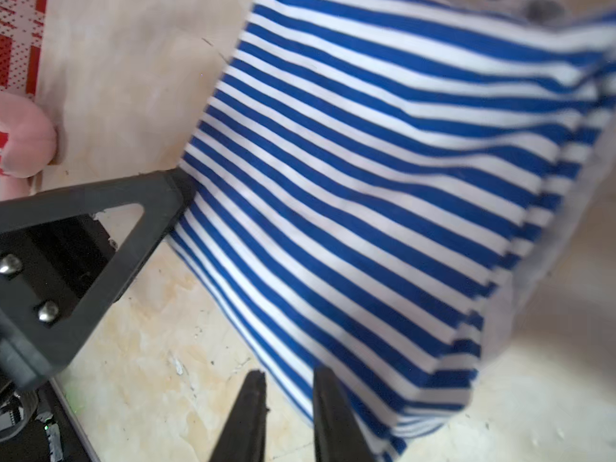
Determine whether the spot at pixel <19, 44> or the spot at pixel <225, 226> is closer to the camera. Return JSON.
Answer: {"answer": "spot at pixel <225, 226>"}
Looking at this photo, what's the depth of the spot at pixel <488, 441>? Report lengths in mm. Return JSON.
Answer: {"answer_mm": 139}
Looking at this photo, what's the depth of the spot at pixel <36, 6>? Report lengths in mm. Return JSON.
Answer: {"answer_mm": 443}
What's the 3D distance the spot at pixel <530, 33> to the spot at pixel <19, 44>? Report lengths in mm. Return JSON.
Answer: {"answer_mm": 648}
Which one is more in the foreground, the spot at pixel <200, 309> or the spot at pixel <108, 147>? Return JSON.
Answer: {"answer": "spot at pixel <200, 309>"}
